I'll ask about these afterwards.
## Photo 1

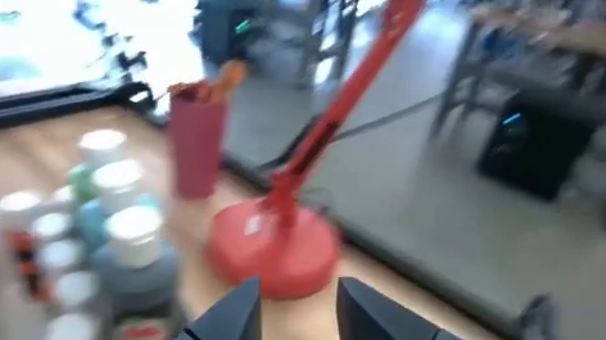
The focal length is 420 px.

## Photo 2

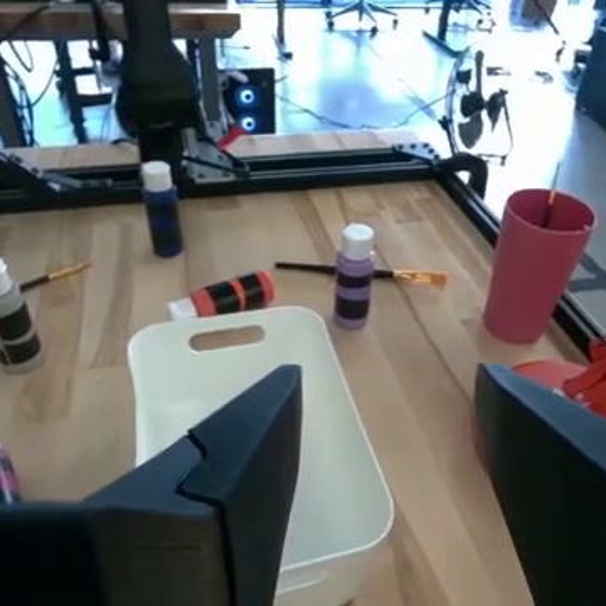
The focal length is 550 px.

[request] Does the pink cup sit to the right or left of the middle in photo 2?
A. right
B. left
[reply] A
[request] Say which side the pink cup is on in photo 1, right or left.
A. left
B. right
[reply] A
